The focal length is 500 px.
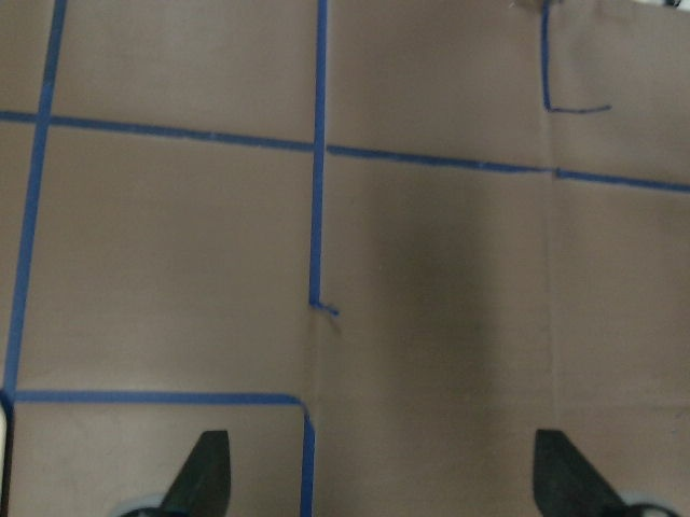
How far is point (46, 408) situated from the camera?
39.7 centimetres

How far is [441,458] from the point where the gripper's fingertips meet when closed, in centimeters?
33.7

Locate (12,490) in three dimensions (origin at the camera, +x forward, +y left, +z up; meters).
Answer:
(0.377, 0.255, -0.175)

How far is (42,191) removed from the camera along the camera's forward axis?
1.420ft

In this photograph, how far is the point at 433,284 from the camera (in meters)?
0.499

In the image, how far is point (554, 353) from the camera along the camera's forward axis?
512 millimetres

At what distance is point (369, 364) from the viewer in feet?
1.531

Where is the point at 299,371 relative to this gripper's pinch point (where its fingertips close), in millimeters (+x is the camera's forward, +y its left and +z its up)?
(290, 56, -42)

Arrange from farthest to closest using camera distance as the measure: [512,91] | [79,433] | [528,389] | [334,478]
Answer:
1. [512,91]
2. [528,389]
3. [334,478]
4. [79,433]

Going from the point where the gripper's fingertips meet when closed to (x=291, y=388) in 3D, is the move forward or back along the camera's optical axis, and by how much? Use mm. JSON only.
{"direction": "forward", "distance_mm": 284}

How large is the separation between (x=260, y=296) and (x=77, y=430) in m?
0.181

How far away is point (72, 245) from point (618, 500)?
0.442 m

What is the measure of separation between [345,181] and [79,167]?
0.794ft

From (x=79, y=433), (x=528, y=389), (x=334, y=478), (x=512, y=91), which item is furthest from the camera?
(x=512, y=91)

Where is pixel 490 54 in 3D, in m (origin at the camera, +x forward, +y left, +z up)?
(0.557, -0.159, 0.230)

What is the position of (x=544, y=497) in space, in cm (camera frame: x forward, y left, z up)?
(14.3, -5.6, -6.8)

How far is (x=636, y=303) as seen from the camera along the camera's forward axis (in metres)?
0.542

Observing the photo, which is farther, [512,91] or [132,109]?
[512,91]

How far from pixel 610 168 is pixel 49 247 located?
573 mm

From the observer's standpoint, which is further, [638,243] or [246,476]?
[638,243]

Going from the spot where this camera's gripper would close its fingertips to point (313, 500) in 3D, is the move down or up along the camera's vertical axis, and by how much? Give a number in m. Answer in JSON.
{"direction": "down", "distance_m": 0.148}

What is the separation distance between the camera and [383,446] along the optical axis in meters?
0.453

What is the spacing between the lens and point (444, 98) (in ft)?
1.749

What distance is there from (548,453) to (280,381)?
332mm

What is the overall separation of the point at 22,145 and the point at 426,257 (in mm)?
382

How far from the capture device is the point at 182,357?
43.1 cm

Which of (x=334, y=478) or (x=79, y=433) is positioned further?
(x=334, y=478)
